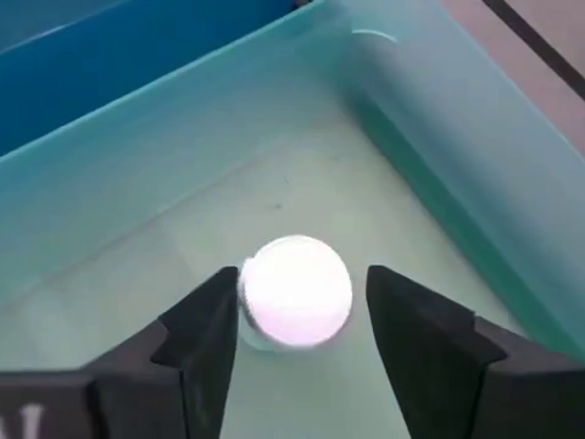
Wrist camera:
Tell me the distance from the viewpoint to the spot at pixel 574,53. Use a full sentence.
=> Along the camera's viewing axis, the spot at pixel 574,53 is 18.4 centimetres out.
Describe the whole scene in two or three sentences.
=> Two black gripper fingers reach in from the bottom of the view, on either side of a round, white-topped object. The object sits inside a pale teal, translucent container with raised sides. A darker blue surface shows at the upper left, and a pinkish area with a dark strip is at the upper right.
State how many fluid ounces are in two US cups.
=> Two US cups contain 16 US fluid ounces.
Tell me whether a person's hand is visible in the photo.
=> No, there isn't one.
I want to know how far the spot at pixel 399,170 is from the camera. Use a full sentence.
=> In camera coordinates, the spot at pixel 399,170 has a depth of 15.5 centimetres.
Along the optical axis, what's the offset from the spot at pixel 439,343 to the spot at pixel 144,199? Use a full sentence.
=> In this image, the spot at pixel 144,199 is behind the spot at pixel 439,343 by roughly 6.8 centimetres.
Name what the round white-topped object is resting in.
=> A pale teal, translucent container
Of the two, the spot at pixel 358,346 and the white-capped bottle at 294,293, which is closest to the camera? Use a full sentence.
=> The spot at pixel 358,346 and the white-capped bottle at 294,293 differ in depth, and the closer of them is the white-capped bottle at 294,293.
